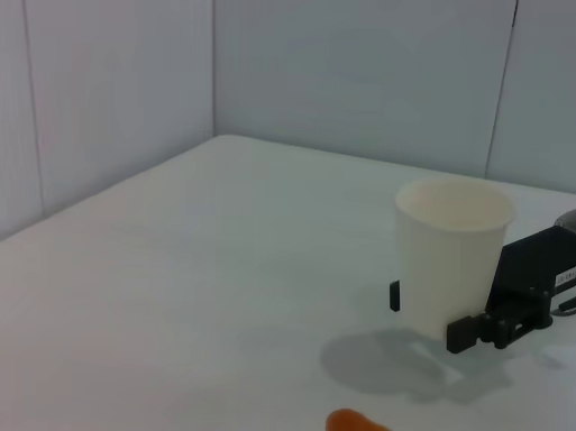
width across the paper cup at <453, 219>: 5.9 cm
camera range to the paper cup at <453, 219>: 42.2 cm
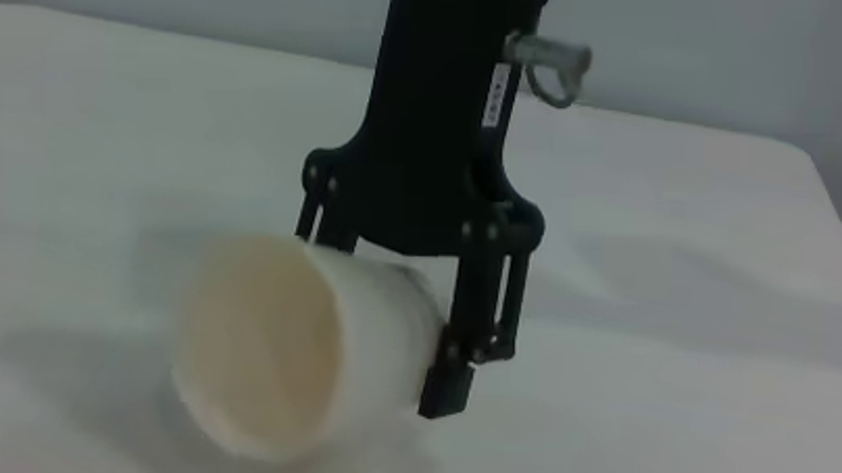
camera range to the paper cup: 40.2 cm
